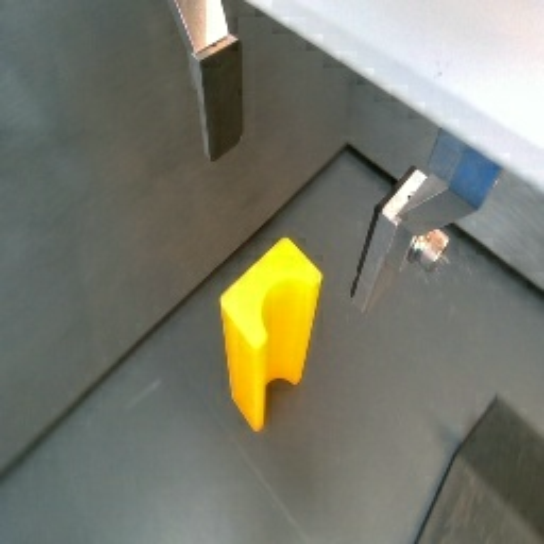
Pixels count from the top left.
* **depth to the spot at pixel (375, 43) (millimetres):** 72
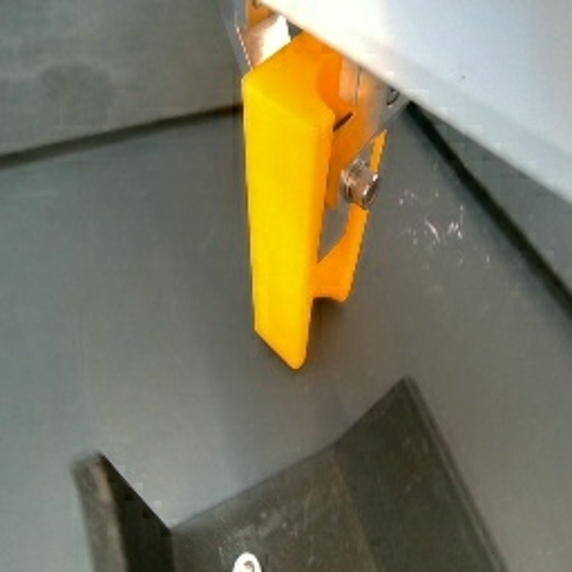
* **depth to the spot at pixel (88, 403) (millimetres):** 164
